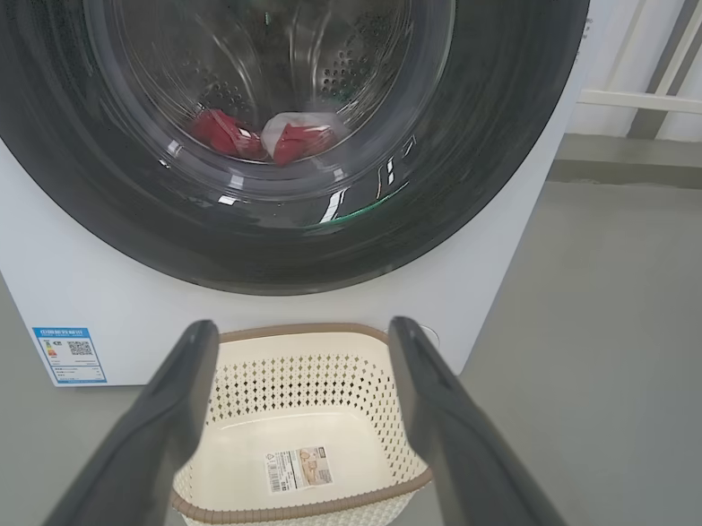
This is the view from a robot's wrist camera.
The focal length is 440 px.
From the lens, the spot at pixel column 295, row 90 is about 19.2in away.
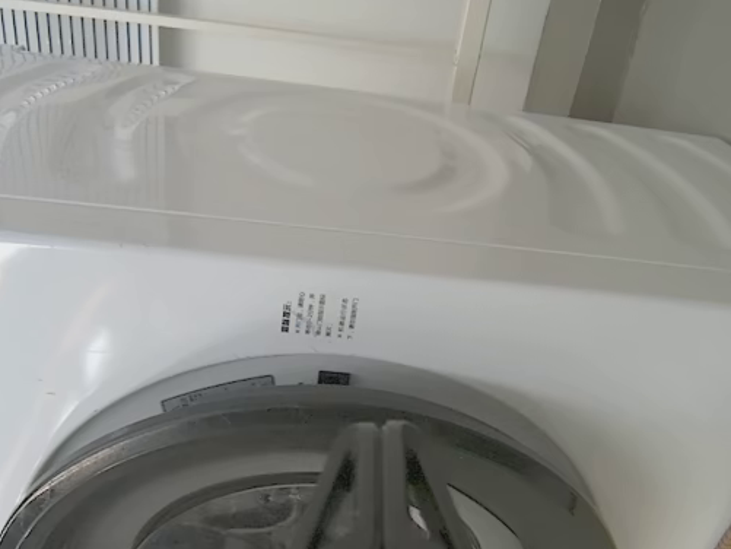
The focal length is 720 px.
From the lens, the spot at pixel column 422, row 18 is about 53.3in away.
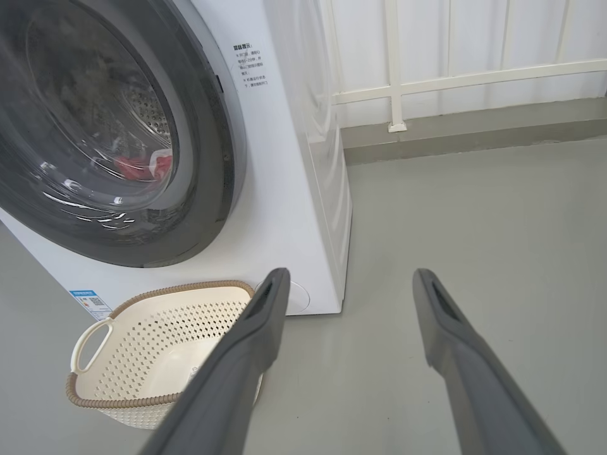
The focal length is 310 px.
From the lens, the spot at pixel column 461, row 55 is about 46.1in away.
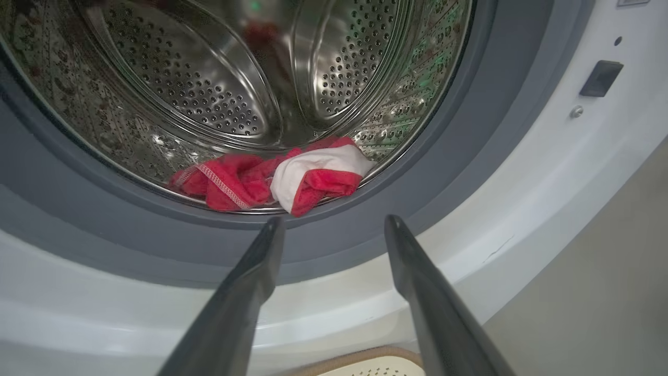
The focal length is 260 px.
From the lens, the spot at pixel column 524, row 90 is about 5.4in away.
